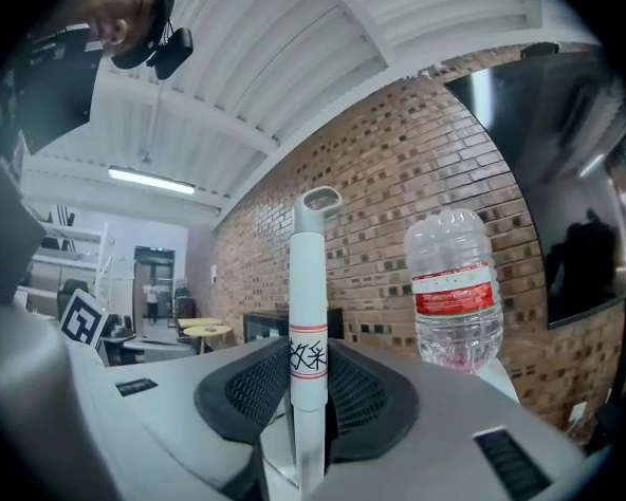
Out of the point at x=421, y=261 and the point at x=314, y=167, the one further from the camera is the point at x=314, y=167.
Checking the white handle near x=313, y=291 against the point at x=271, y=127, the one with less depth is the white handle near x=313, y=291.
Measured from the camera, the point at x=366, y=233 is 852 millimeters away.
